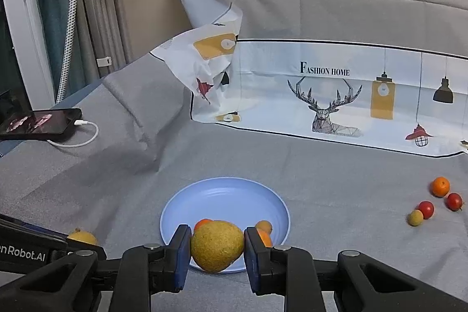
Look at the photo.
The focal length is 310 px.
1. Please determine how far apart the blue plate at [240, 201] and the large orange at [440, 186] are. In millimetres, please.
377 mm.
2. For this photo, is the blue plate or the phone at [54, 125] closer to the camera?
The phone.
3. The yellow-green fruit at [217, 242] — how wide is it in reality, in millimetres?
23 mm.
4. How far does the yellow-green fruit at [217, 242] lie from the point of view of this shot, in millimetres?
125 mm.
